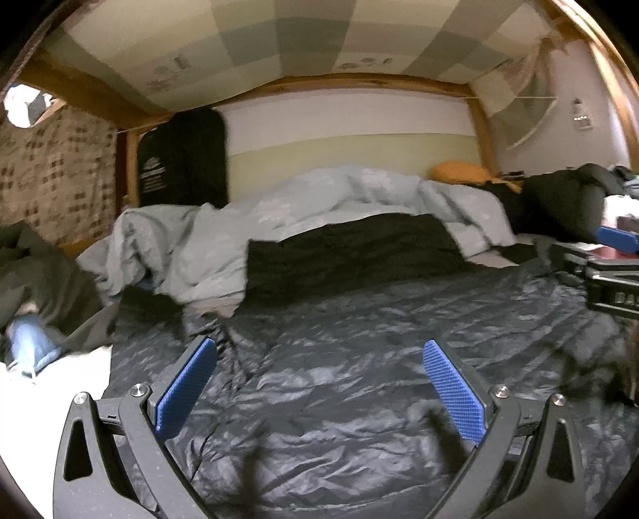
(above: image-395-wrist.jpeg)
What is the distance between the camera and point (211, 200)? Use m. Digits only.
1.036
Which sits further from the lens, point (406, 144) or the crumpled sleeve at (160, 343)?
point (406, 144)
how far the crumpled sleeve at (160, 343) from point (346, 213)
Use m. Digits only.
0.502
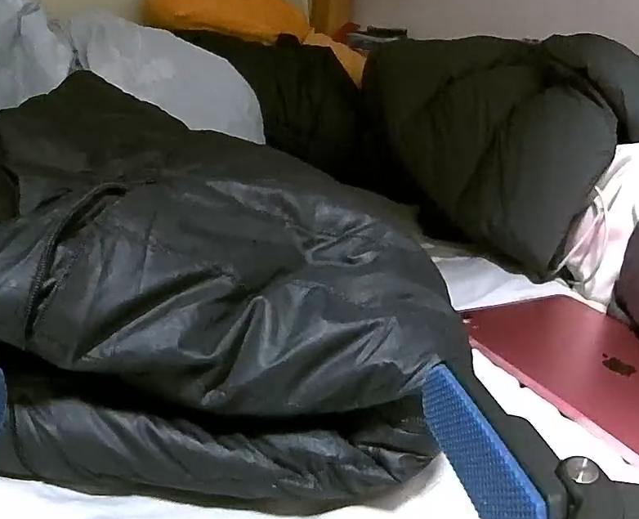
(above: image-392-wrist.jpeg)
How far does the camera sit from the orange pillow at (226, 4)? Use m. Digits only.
0.853
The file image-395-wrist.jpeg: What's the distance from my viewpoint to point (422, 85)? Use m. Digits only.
0.996
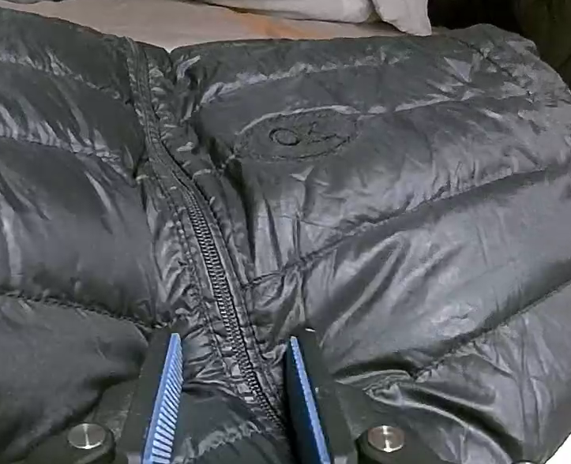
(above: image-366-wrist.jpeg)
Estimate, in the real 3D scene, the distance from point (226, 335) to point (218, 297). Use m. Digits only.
0.012
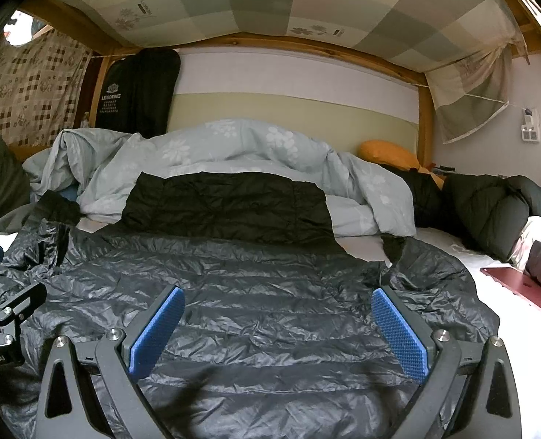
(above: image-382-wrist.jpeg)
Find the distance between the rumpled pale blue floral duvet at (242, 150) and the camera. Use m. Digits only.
0.702
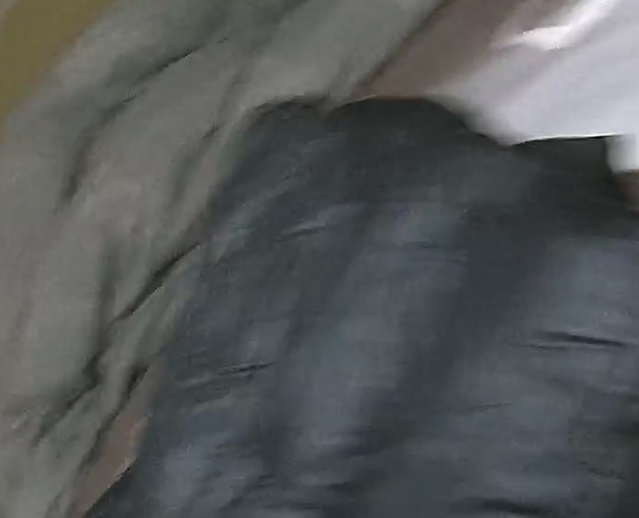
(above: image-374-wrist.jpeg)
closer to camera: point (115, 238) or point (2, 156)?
point (115, 238)
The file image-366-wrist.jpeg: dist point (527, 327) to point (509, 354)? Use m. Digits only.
0.014
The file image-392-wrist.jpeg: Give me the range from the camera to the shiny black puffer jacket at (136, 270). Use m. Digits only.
0.160
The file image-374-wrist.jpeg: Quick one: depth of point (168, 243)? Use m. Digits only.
0.564
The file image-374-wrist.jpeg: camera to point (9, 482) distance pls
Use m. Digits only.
0.623
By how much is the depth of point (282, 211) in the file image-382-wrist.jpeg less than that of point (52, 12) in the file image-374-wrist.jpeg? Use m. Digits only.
0.427
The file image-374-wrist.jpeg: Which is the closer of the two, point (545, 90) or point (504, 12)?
point (545, 90)
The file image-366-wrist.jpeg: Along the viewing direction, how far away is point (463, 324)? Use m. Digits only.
0.138
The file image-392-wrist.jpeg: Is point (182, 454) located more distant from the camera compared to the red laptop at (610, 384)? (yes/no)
No
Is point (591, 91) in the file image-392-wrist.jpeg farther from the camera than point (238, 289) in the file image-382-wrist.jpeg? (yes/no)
Yes
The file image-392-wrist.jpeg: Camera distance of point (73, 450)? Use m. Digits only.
0.163
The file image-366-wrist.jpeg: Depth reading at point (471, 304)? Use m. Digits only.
0.141
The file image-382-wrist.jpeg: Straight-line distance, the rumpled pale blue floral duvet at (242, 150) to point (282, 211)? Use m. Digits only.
0.295
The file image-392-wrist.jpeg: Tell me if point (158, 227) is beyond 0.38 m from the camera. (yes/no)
No
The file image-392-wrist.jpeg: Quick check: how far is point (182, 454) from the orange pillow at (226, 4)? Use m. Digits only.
0.889
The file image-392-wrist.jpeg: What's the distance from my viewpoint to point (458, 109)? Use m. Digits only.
0.559
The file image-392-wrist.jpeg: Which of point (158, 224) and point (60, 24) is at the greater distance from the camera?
point (60, 24)
